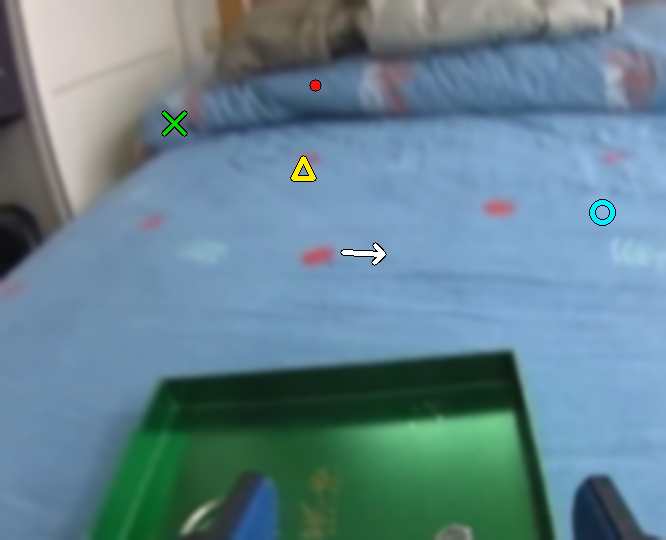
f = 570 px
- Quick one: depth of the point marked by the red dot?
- The point marked by the red dot sits about 129.7 cm away.
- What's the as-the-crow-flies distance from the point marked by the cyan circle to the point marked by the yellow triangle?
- Roughly 54.3 cm.
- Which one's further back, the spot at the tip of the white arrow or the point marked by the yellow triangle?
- The more distant is the point marked by the yellow triangle.
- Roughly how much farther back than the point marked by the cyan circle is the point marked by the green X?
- The point marked by the green X is farther by 72.4 cm.
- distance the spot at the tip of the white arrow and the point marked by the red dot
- approx 76.5 cm
